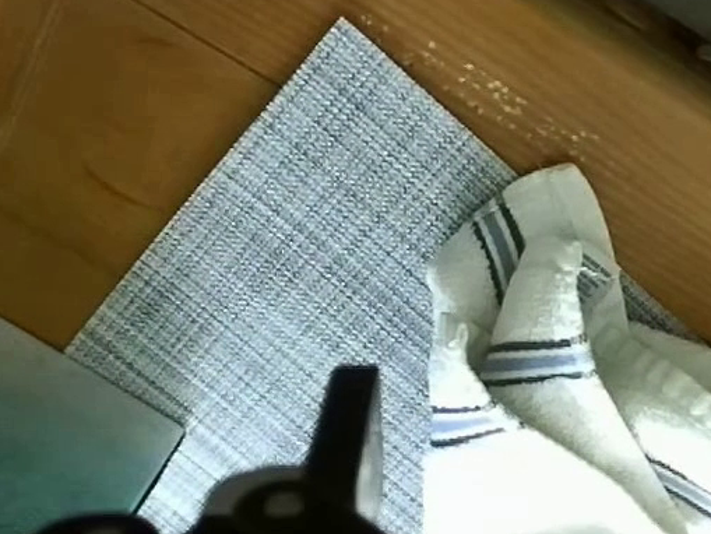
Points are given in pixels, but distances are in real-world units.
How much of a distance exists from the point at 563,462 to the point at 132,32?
237mm

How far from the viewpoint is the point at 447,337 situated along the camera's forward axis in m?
0.367

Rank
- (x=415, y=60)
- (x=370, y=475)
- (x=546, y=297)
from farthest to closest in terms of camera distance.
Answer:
(x=415, y=60) > (x=546, y=297) > (x=370, y=475)

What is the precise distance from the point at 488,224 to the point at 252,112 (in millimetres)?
105

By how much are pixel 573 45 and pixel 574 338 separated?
0.374ft

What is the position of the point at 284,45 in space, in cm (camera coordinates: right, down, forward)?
(-2.7, -8.7, 40.7)

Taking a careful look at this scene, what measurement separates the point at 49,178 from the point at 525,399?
221mm

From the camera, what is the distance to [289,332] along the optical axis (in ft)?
1.478

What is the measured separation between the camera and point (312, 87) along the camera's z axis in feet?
1.334

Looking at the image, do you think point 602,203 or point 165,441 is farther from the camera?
point 165,441

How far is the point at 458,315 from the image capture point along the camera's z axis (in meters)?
0.393

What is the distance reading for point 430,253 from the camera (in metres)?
0.424

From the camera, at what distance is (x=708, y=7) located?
0.982m

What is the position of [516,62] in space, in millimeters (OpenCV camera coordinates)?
(62, -79, 391)

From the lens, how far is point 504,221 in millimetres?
398

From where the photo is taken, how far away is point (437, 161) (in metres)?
0.409

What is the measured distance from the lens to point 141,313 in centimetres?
46.1

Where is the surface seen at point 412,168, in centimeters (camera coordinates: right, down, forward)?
(2.4, -4.0, 41.2)

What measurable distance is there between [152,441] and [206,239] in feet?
0.304

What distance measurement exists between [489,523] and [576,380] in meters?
0.077

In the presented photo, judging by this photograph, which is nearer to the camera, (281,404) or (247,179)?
(247,179)

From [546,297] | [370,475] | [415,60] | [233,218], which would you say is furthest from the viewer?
[233,218]

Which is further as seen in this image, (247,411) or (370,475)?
(247,411)
